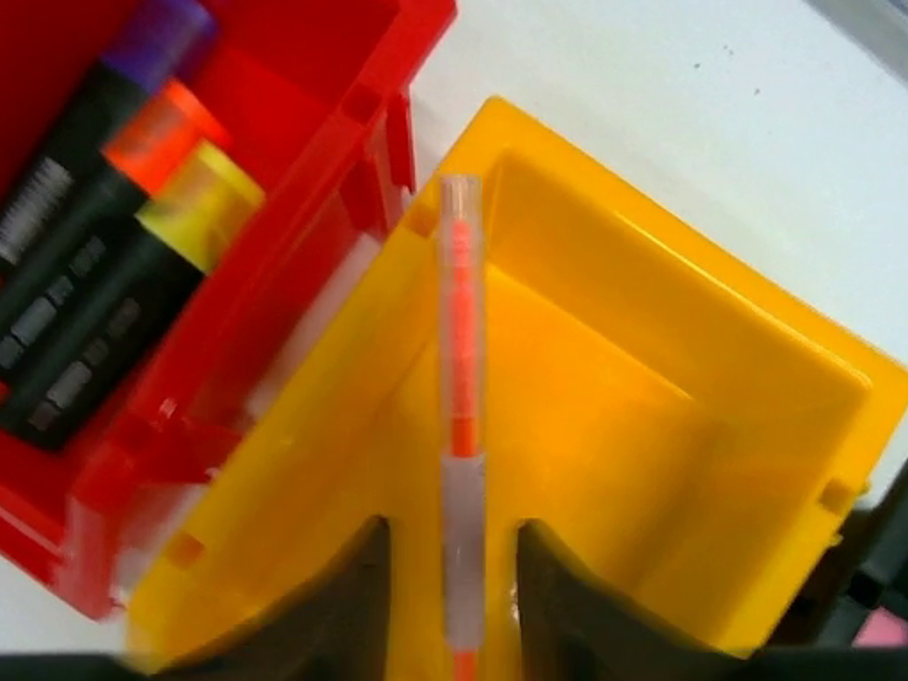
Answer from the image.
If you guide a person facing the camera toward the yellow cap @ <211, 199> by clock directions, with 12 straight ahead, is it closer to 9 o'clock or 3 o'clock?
3 o'clock
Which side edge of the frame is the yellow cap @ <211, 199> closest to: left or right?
left
